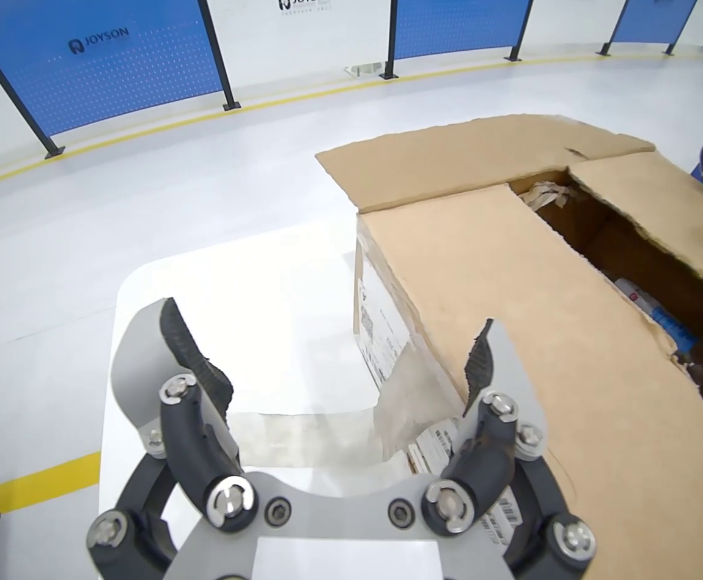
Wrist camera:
For this photo, is the spot at pixel (150,109) or the spot at pixel (313,474) closer to the camera? Answer in a sentence. Pretty sure it's the spot at pixel (313,474).
the spot at pixel (61,331) or the spot at pixel (276,40) nearer to camera
Tell me briefly. The spot at pixel (61,331).
In three-dimensional space, how far apart are the spot at pixel (150,109) and the spot at pixel (61,331)? Tell me briefly. About 2.02 metres, straight-line.
For this image, is the spot at pixel (189,126) less than 5 metres away from the camera? yes
